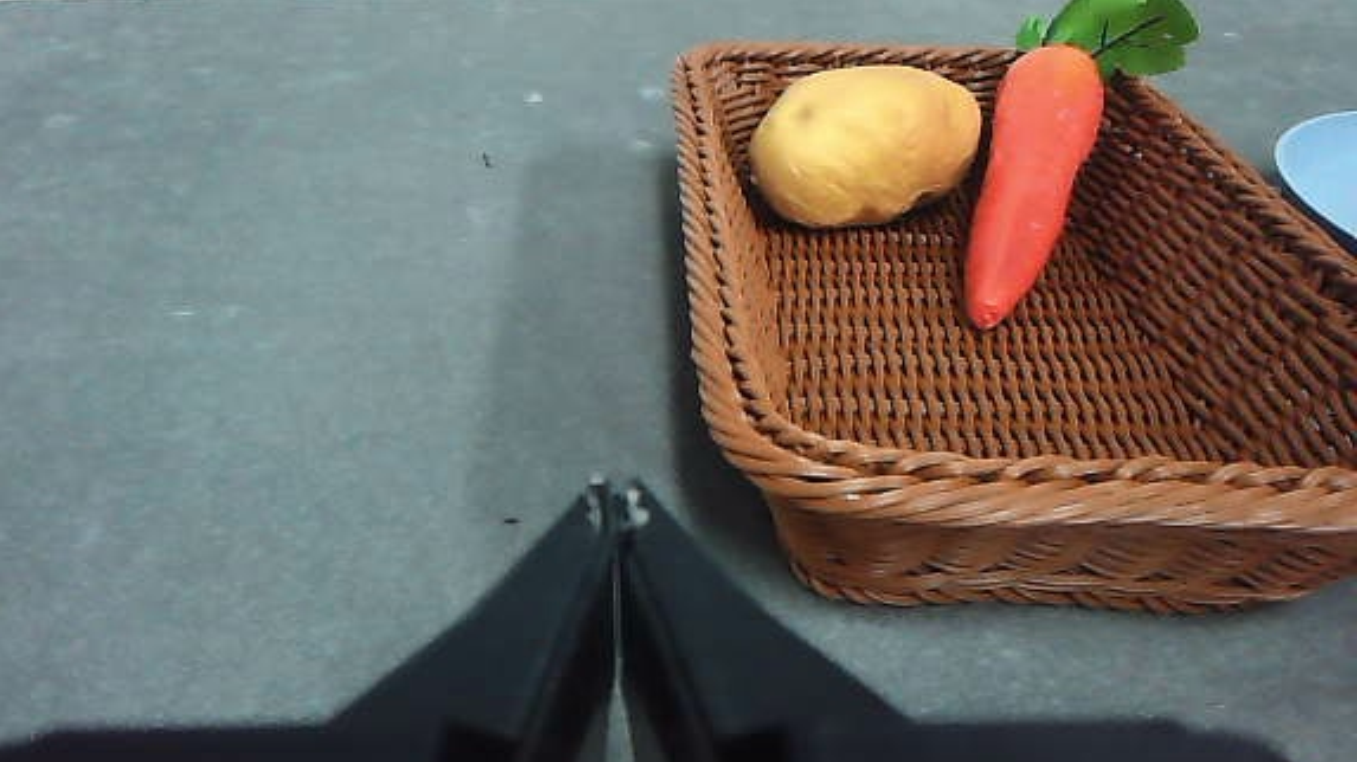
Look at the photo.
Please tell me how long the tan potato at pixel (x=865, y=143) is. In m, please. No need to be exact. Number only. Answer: 0.09
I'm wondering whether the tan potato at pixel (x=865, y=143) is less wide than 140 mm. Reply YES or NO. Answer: YES
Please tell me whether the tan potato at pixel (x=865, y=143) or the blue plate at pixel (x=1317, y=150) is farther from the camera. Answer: blue plate
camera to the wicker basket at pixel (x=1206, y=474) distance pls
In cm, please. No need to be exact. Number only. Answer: 24
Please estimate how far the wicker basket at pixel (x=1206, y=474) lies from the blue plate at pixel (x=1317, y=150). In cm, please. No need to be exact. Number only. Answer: 31
